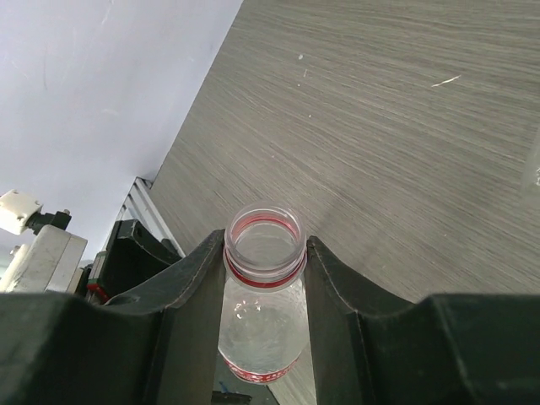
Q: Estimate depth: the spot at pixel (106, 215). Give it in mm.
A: 736
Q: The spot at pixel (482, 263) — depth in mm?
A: 260
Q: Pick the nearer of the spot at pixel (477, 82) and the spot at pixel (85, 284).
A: spot at pixel (85, 284)
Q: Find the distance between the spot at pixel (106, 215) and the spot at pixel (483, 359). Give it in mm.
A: 806
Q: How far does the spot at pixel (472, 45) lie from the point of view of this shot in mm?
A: 299
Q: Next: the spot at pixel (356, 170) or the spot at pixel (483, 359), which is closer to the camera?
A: spot at pixel (483, 359)
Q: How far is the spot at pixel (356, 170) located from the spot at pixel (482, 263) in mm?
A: 148
